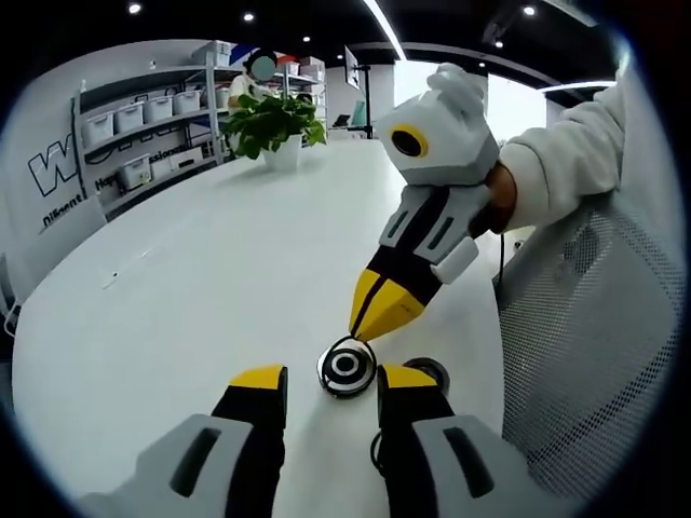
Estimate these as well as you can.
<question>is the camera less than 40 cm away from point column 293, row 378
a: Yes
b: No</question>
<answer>a</answer>
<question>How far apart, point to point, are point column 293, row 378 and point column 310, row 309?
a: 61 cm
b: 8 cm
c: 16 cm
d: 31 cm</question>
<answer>b</answer>
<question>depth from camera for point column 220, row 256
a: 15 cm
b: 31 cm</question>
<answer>b</answer>
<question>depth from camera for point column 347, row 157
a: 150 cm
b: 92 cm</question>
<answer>b</answer>
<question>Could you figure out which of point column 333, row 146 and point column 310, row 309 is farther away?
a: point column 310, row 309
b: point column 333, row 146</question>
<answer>b</answer>
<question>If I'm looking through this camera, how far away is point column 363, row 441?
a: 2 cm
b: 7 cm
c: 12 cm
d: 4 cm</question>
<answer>c</answer>
